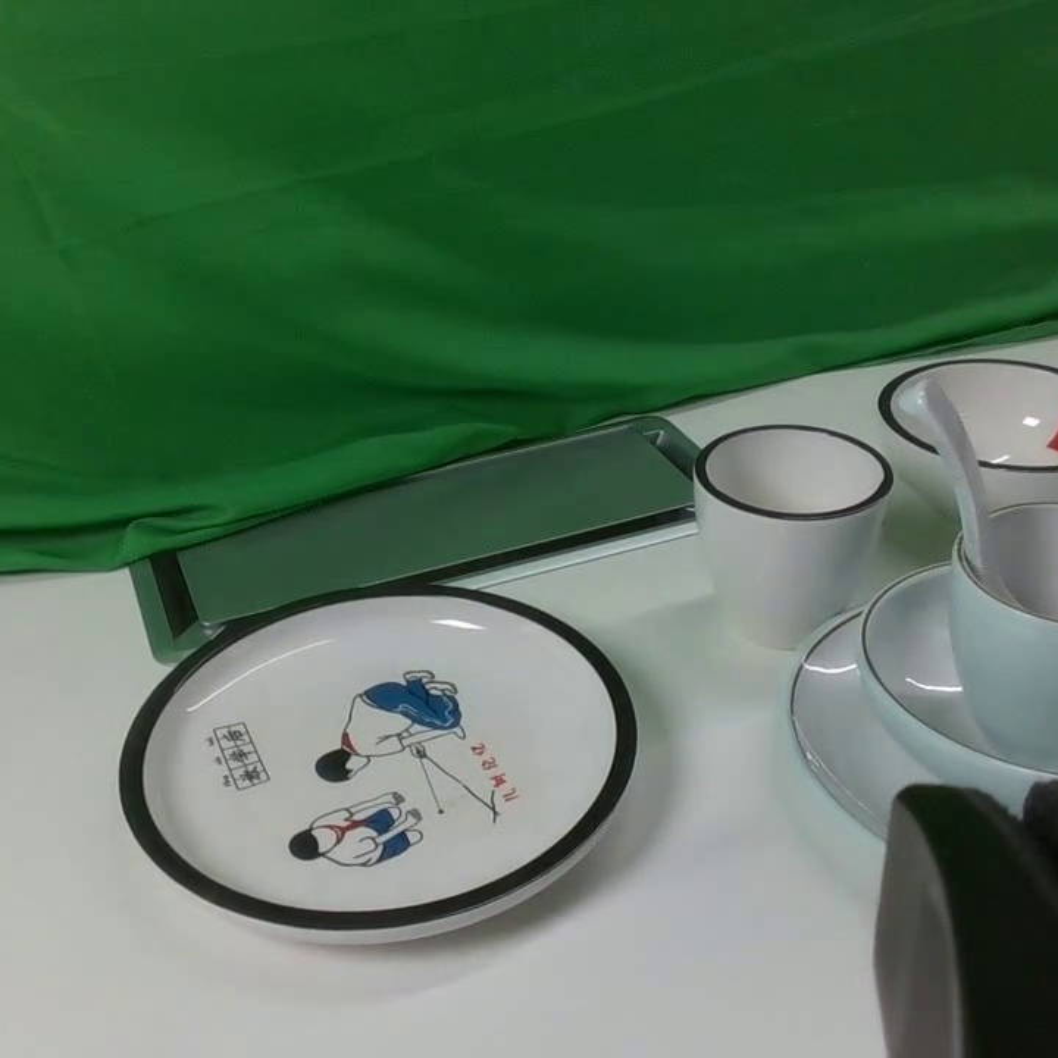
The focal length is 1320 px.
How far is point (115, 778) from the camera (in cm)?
51.5
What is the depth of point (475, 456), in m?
0.707
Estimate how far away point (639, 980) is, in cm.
42.3
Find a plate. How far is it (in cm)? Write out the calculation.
Pixel: (381, 751)
Edge pixels: (119, 774), (633, 757)
Span in pixels = √((633 − 119)² + (774 − 757)²) = 514 px
Real span ≈ 18.6 cm
Depth = focal length × real span / span in pixels = 1320 × 18.6 / 514 = 47.8 cm
